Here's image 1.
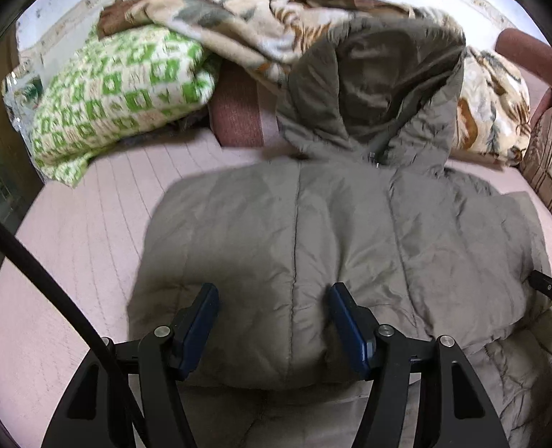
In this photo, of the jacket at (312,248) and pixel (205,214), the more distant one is pixel (205,214).
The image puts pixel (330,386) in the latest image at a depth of 99 mm.
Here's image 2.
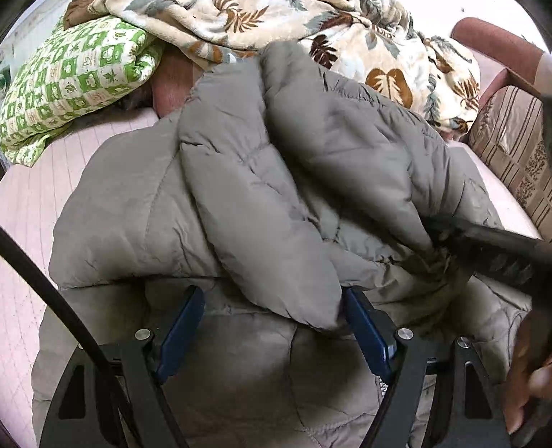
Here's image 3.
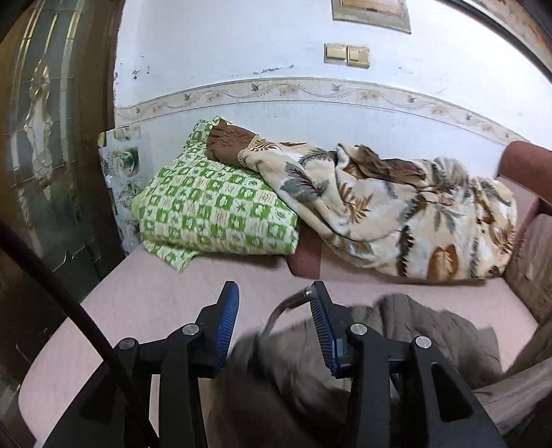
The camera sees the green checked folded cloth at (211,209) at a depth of 538 mm.
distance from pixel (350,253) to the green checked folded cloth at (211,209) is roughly 365 mm
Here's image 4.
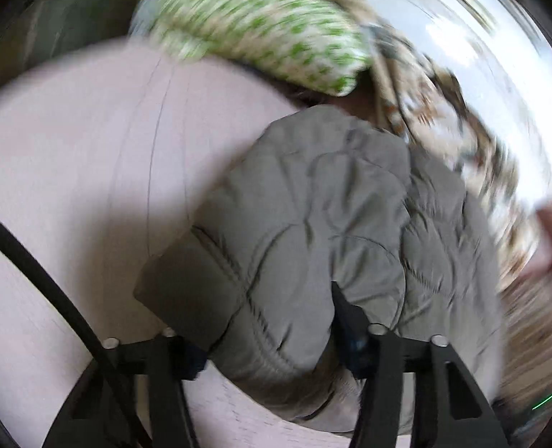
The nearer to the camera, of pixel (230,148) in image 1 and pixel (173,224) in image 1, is pixel (173,224) in image 1.
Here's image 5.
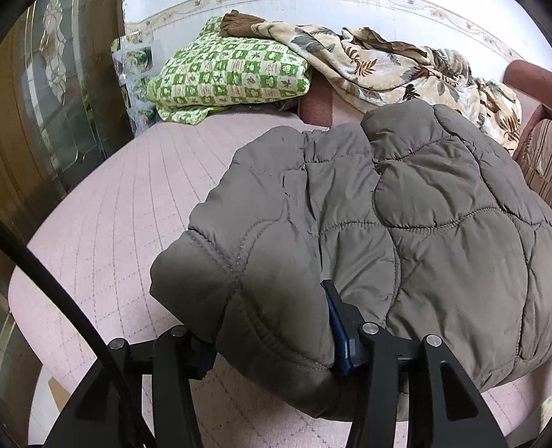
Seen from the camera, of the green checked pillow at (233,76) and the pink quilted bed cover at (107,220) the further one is the green checked pillow.
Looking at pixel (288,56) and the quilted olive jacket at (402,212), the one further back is pixel (288,56).
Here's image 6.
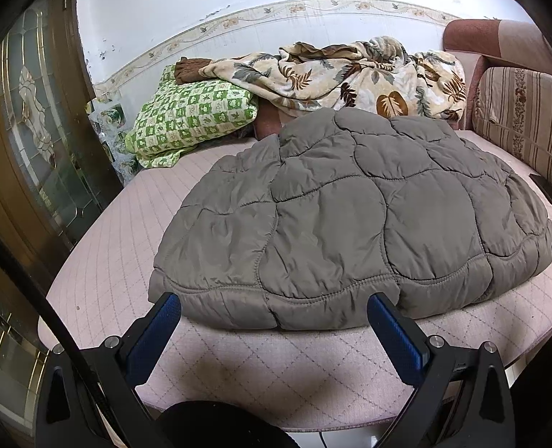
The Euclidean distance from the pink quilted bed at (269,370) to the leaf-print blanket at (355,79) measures 789 mm.
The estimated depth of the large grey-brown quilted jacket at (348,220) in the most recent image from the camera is 165 mm.
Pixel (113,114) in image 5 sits 722 mm from the camera.
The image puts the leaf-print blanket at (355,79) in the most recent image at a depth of 588 mm.
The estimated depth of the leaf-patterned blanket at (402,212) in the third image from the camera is 545 mm.
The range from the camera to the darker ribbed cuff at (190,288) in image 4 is 79 mm.
